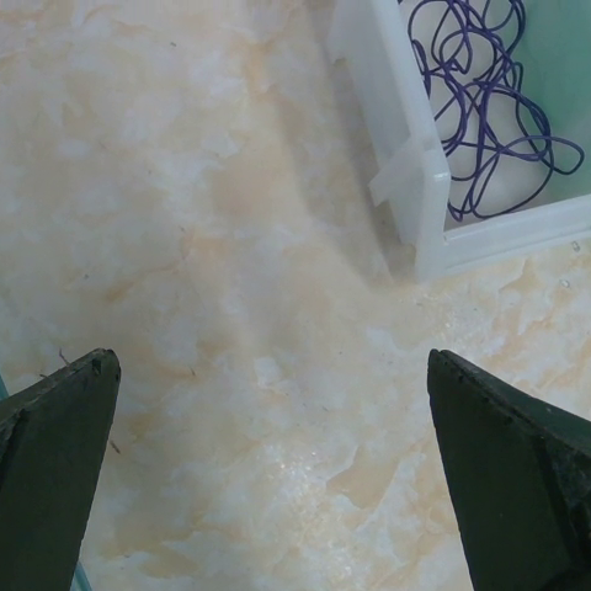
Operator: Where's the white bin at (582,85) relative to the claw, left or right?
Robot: right
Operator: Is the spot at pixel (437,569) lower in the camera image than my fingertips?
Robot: yes
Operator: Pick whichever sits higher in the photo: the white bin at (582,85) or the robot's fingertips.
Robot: the white bin at (582,85)
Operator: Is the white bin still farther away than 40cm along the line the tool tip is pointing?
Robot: no
